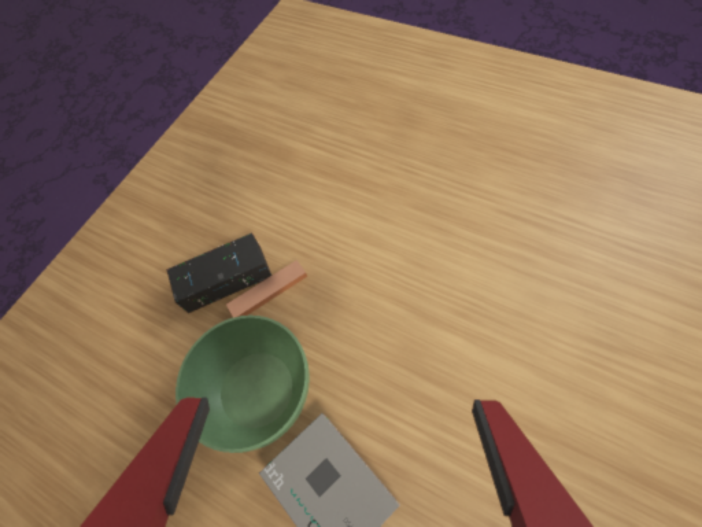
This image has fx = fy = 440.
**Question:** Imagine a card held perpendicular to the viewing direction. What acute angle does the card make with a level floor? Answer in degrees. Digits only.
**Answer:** 28

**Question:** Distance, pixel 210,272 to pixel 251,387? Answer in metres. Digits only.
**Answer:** 0.130

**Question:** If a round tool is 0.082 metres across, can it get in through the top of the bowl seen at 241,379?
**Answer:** yes

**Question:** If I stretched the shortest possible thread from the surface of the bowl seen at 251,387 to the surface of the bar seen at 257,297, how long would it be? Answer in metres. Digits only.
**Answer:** 0.028

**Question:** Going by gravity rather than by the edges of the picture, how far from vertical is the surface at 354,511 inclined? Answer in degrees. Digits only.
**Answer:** 90

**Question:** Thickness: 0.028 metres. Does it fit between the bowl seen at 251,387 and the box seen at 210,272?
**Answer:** yes

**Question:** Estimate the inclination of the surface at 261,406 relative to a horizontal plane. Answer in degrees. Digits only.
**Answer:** 0

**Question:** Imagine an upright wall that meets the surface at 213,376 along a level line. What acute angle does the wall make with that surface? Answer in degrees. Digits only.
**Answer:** 41

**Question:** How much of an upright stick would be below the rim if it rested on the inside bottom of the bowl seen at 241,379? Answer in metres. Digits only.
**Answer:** 0.046

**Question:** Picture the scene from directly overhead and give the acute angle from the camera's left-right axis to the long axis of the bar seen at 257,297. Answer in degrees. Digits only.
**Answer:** 34

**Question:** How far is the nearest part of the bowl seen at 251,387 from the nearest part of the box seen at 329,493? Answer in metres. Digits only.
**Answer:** 0.009

